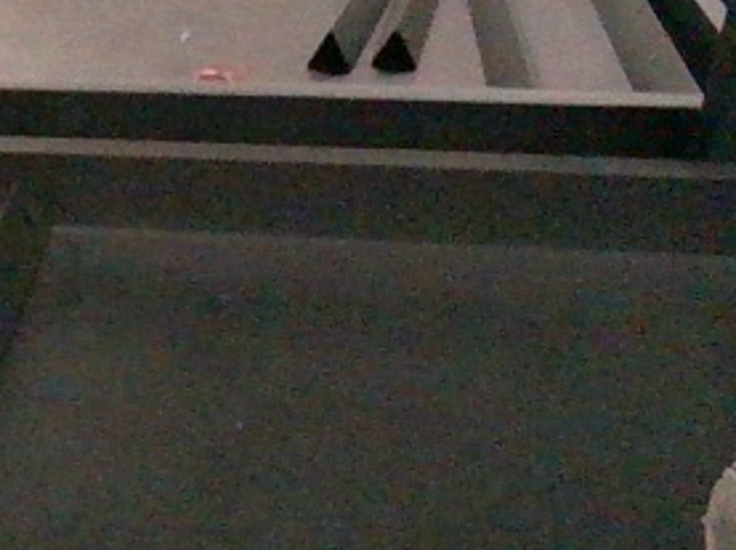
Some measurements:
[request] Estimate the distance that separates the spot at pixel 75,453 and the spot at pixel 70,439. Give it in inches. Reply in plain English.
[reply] About 0.5 inches, straight-line.
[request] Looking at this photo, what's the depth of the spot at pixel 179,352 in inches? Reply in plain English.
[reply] Looks like 29.4 inches.
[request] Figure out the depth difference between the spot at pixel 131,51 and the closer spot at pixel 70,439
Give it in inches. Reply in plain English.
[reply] 20.0 inches.
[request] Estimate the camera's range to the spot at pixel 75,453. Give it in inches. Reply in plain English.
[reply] Estimated at 25.7 inches.
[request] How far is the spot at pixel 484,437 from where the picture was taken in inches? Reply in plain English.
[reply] Somewhere near 27.6 inches.
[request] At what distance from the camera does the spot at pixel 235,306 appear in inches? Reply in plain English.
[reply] I'd estimate 31.3 inches.
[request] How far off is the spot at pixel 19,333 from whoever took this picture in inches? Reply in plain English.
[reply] Maybe 29.3 inches.
